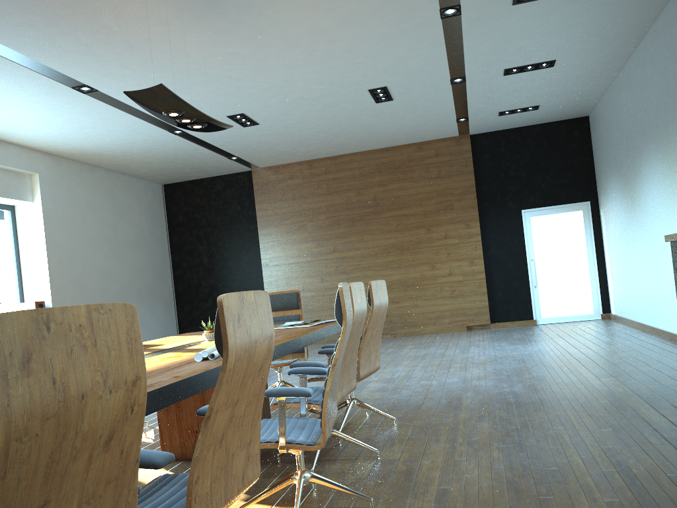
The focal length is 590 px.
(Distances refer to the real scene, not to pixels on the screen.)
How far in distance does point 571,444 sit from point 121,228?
31.3ft

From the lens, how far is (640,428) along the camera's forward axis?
3737 mm

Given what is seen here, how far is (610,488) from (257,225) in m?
10.1

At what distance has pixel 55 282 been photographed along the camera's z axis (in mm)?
9192

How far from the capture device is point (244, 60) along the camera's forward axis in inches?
256

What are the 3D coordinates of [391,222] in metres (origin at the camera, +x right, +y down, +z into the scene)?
(1.04, -1.14, 11.44)

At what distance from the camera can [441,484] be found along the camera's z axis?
311 centimetres

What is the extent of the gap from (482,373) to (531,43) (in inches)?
154

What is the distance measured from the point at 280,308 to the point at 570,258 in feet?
22.1

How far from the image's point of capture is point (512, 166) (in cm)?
1100

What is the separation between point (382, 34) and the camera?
20.3ft

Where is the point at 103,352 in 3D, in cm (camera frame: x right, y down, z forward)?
(-47, 14, 118)

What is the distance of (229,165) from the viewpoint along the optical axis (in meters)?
11.6

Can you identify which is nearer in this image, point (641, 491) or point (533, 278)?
point (641, 491)

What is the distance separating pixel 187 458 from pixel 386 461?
4.85ft

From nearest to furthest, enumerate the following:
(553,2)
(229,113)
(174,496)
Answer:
(174,496), (553,2), (229,113)

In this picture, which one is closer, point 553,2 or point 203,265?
point 553,2

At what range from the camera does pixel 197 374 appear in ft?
8.21

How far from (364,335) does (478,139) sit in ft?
25.8

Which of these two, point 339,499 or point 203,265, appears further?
point 203,265

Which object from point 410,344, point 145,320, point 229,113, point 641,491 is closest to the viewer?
point 641,491

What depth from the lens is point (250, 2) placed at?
17.2ft

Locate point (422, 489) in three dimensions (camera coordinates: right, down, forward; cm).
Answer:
(44, 109, 307)
